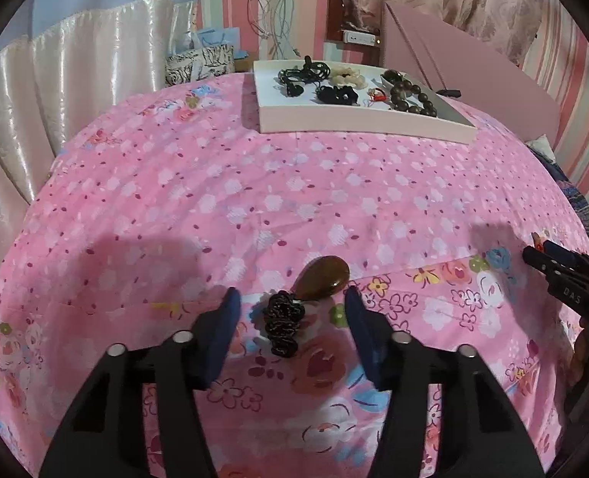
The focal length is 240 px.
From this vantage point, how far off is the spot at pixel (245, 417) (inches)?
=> 3.6 in
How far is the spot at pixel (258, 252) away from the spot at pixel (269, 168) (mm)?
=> 88 mm
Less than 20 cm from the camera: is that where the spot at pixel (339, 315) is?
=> yes
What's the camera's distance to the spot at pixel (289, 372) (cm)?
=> 10.9 cm
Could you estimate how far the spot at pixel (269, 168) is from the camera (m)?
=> 0.203 m
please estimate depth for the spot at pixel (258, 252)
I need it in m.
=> 0.152 m
